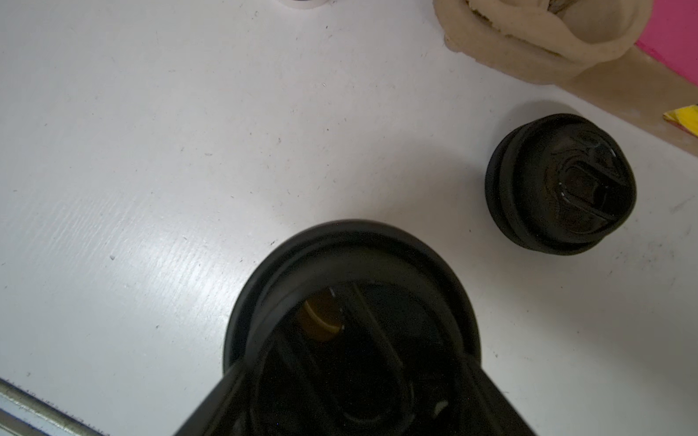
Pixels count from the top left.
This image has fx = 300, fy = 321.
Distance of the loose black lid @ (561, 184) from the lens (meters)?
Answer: 0.183
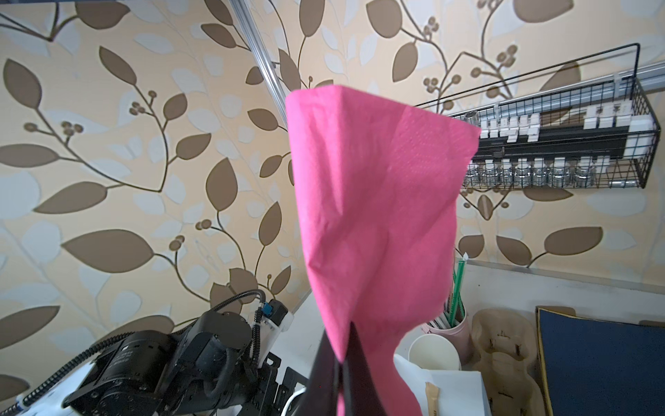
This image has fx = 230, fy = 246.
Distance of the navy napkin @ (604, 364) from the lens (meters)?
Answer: 0.373
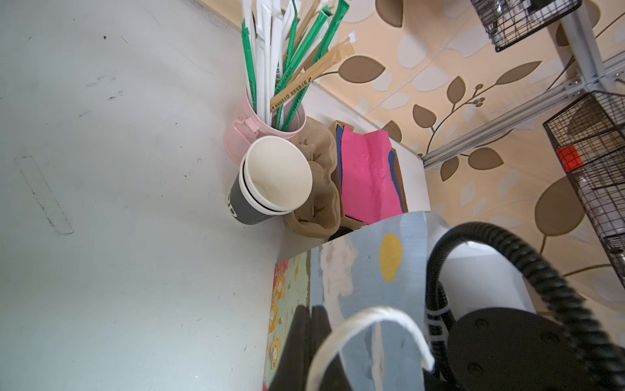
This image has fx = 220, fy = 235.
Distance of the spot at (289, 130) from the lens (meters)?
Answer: 0.359
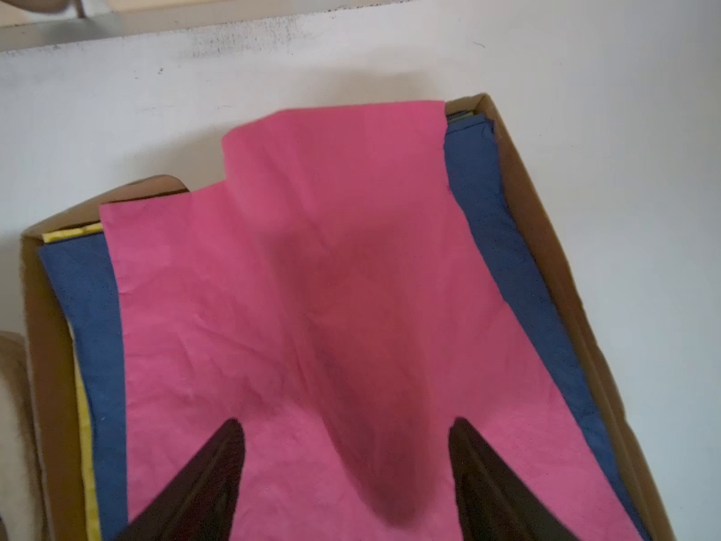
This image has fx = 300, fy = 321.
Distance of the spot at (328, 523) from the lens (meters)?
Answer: 0.111
